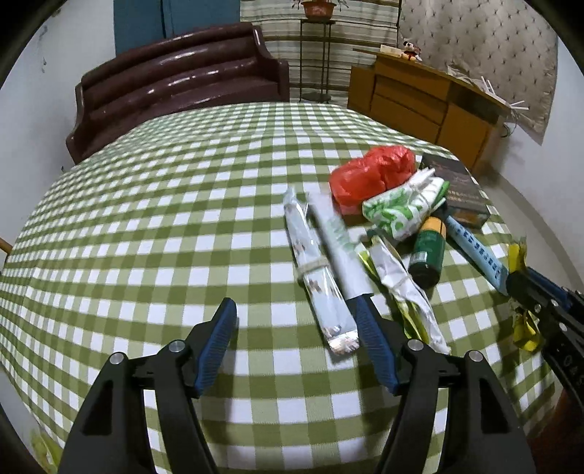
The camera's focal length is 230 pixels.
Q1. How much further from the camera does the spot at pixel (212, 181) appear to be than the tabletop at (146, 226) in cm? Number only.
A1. 3.3

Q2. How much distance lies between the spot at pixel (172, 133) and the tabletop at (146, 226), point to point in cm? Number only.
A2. 23.7

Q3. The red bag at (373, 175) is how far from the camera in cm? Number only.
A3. 14.1

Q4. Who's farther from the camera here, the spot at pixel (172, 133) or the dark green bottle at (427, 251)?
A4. spot at pixel (172, 133)

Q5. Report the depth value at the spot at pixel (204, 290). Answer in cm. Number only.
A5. 12.3

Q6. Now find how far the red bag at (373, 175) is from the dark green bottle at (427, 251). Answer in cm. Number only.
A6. 6.3

